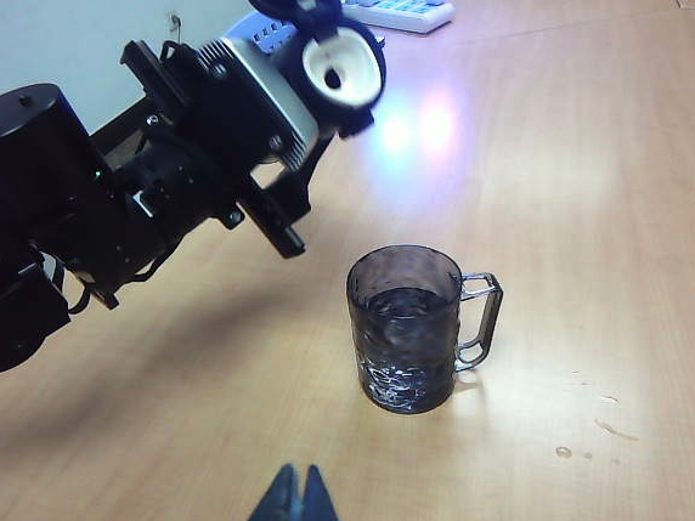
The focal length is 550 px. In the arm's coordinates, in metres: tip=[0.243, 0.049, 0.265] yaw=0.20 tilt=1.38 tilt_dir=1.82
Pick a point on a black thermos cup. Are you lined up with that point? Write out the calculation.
Black thermos cup: pixel (337, 71)
Going straight down, the gripper lands: below the image
Gap right in the image ≈ 0.000 m
Gap up in the image ≈ 0.263 m
Image right, in the arm's axes = (cos(yaw), sin(yaw)) = (cos(0.20), sin(0.20)) = (0.980, 0.199)
Image up, in the arm's axes = (-sin(yaw), cos(yaw)) = (-0.199, 0.980)
Move = gap right × image right + gap up × image up = 0.000 × (0.980, 0.199) + 0.263 × (-0.199, 0.980) = (-0.052, 0.258) m
Goal = tip + move = (0.243, 0.049) + (-0.052, 0.258) = (0.191, 0.307) m
Distance to move = √((-0.052)² + 0.258²) = 0.263 m
Lined up (within 0.02 m)? 0.263 ≥ 0.02, so no
